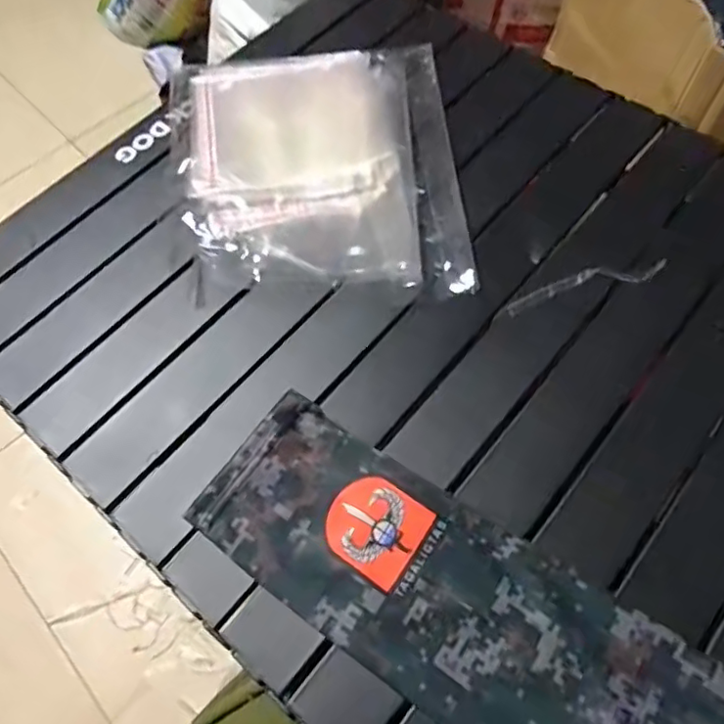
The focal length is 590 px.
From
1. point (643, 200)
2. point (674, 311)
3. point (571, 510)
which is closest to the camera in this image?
point (571, 510)

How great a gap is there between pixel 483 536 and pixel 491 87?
0.438m

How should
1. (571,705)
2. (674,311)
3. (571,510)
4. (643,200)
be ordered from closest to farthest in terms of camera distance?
(571,705)
(571,510)
(674,311)
(643,200)

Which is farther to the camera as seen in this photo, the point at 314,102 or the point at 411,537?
the point at 314,102

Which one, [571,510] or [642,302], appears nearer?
[571,510]

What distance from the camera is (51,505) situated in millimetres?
895

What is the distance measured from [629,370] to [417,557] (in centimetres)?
21.4

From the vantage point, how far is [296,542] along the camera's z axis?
1.285 feet

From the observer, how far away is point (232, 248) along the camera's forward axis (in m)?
0.484

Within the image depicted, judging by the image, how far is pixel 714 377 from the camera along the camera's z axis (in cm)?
43.1

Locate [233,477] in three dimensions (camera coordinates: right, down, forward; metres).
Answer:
(-0.090, 0.081, 0.411)

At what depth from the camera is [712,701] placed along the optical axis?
34.3 cm

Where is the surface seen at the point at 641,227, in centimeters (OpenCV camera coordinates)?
(24.5, -11.8, 51.5)

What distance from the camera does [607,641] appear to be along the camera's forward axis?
1.167 ft

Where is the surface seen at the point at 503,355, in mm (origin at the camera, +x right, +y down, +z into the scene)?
(110, -5, 456)

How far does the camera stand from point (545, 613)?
364 millimetres

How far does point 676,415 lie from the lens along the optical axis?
16.62 inches

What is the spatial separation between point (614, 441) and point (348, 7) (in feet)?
1.813

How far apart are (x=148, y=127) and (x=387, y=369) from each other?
360 millimetres

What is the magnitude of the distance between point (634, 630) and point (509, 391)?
17.3 cm

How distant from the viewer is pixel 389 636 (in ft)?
1.197

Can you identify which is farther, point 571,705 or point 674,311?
point 674,311

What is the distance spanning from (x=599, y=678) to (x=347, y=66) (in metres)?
0.568
